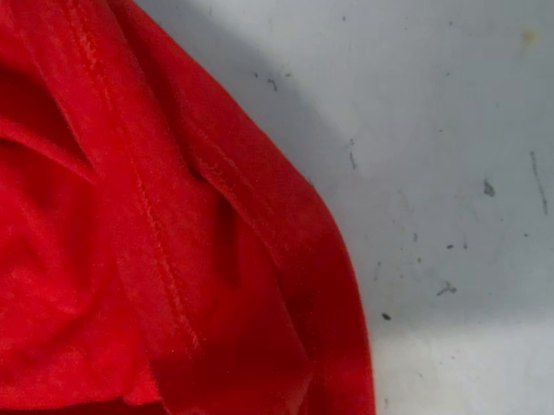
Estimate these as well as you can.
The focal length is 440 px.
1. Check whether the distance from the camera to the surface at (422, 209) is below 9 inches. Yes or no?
Yes.
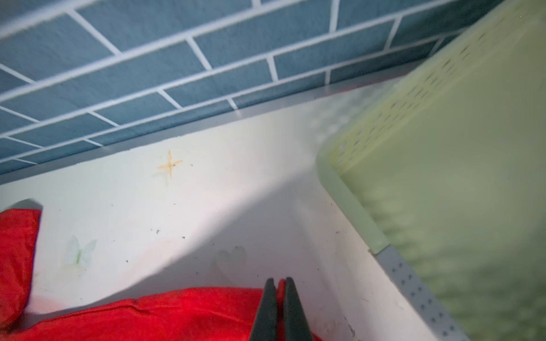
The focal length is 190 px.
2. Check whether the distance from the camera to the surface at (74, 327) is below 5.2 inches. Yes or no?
No.
